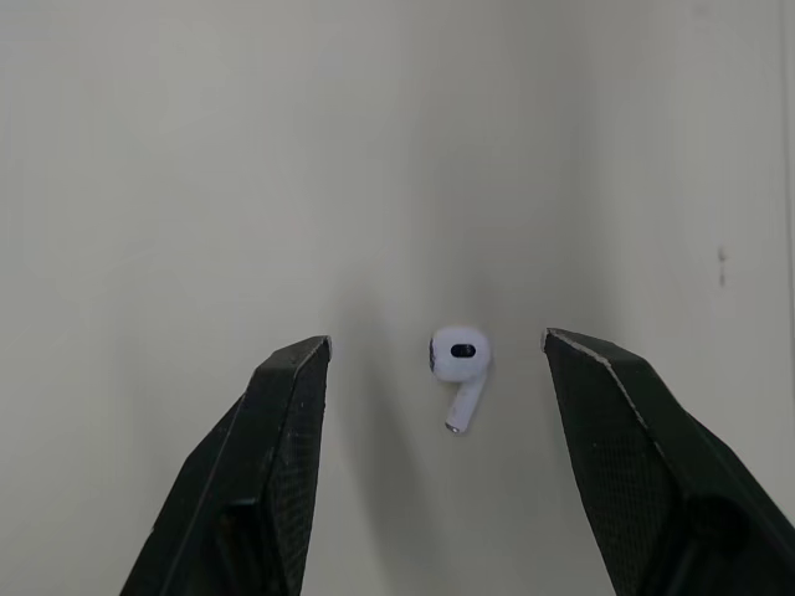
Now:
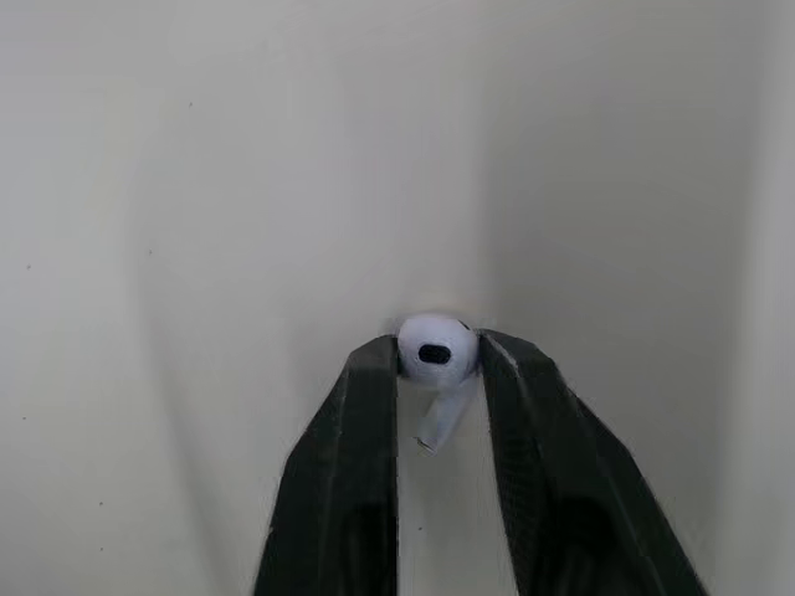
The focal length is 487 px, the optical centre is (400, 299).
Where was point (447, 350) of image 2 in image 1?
moved
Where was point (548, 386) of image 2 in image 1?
on the gripper
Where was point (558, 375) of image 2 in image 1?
on the gripper
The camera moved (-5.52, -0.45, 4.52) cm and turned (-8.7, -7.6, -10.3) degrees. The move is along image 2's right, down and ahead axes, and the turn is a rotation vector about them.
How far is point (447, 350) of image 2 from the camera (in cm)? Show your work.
Same point in image 1: it moved, so can't triangulate
Depth by eye: about 9.7 cm
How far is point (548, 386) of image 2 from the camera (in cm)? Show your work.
Same point in image 1: it moves with the camera, so can't triangulate
Depth by eye: about 7.3 cm
